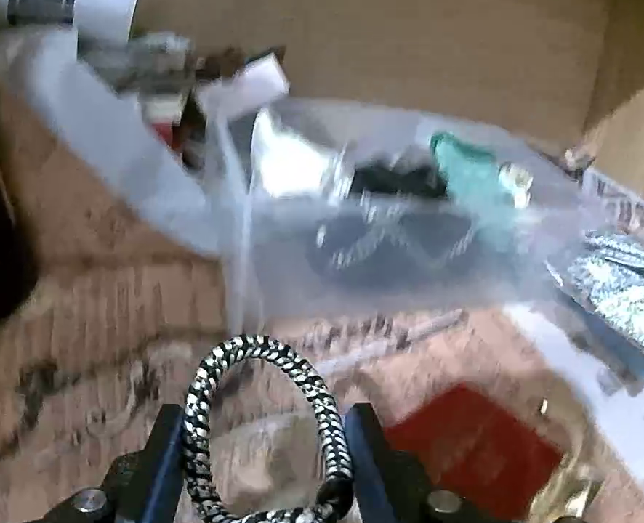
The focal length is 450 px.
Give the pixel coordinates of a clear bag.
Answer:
[625, 285]

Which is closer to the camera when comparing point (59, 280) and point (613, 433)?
point (613, 433)

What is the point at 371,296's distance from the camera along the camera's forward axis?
0.777 ft

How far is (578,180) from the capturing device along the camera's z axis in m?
0.55

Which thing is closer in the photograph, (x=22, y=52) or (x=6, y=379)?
(x=6, y=379)

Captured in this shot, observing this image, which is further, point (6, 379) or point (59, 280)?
point (59, 280)

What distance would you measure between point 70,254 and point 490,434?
10.03 inches

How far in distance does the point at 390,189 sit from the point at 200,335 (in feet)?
0.39

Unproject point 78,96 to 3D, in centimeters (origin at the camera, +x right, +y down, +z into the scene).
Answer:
(-15.0, -11.0, 24.0)

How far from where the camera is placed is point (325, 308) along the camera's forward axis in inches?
9.17

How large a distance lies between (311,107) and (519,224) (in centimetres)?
17.3

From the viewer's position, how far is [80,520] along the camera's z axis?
61 millimetres

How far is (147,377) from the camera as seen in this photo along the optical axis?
0.19 m

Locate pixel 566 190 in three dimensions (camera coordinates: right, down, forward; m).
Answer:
(0.188, -0.057, 0.303)

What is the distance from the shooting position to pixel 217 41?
1.233 ft

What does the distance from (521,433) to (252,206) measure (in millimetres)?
154

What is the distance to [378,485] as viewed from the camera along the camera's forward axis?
3.33 inches

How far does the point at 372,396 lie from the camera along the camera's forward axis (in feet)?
0.67
